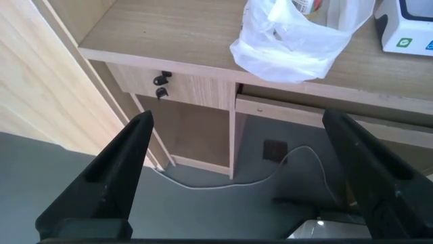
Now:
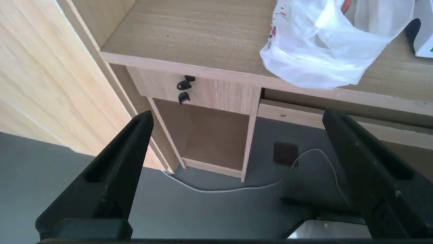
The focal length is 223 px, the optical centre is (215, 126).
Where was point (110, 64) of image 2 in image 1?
[89, 60]
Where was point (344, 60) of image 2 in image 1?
[304, 53]
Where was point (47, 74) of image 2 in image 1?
[29, 70]
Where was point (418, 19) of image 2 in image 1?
[386, 16]
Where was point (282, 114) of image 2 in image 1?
[259, 109]
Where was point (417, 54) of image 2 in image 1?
[384, 49]
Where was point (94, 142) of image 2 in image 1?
[82, 139]
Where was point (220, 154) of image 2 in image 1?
[209, 151]
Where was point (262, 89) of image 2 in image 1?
[238, 84]
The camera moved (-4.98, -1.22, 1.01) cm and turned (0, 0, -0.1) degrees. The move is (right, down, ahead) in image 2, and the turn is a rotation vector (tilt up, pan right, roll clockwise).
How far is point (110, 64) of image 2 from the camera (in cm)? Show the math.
Same point in image 1: (89, 60)
Lens distortion: small
Without the rotation = (89, 60) rotated by (0, 0, 0.1) degrees = (89, 60)
Disparity in x = 89 - 110 = -21 px
Pixels from centre = 89 - 215 = -126 px
Depth = (focal length * move right - pixels from centre * move ahead) / disparity = (223 * (-4.98) - (-126) * 1.01) / (-21) = (-1110.54 - (-127.26)) / (-21) = -983.28 / (-21) = 46.8 cm
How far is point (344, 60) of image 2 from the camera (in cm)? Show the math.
Same point in image 1: (304, 53)
Lens distortion: small
Without the rotation = (304, 53) rotated by (0, 0, 0.1) degrees = (304, 53)
Disparity in x = 304 - 344 = -40 px
Pixels from centre = 304 - 215 = 89 px
Depth = (focal length * move right - pixels from centre * move ahead) / disparity = (223 * (-4.98) - 89 * 1.01) / (-40) = (-1110.54 - 89.89) / (-40) = -1200.43 / (-40) = 30.0 cm
